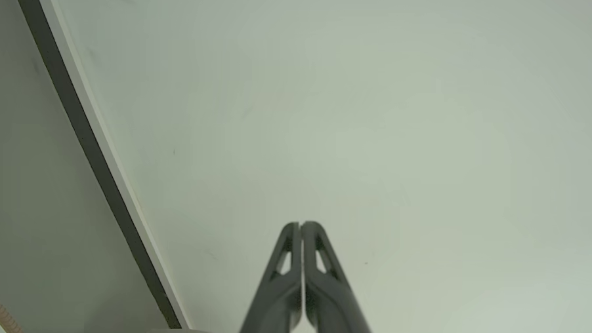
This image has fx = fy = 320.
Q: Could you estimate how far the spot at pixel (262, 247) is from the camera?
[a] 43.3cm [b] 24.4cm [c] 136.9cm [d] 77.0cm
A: d
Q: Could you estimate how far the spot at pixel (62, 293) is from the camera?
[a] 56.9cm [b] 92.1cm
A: a
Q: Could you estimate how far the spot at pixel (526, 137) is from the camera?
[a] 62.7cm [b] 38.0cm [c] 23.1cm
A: a
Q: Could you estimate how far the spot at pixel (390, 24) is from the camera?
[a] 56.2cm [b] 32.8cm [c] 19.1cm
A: a
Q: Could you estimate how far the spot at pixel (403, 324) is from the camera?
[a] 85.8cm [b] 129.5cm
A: a
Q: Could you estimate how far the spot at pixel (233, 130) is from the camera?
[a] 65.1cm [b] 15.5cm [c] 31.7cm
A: a
